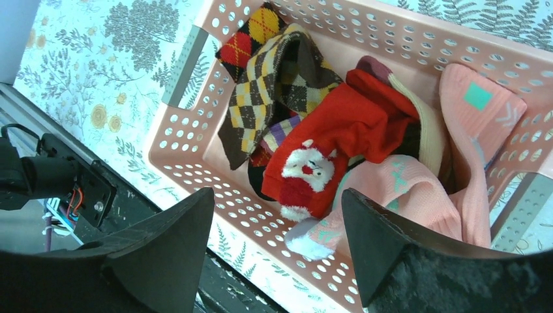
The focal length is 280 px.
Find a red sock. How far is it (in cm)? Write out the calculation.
Location: (354, 126)
Edge pixels: (281, 204), (392, 89)
Size in the image = sqrt((392 - 281)^2 + (204 - 89)^2) = 160 px
Actual size: about 13.2 cm
Distance from the camera = focal length * actual size / size in the image = 280 * 13.2 / 160 = 23.1 cm
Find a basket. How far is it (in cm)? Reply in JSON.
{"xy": [415, 42], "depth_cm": 21.7}
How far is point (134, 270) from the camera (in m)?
0.07
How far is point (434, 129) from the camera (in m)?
0.20
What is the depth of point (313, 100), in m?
0.27
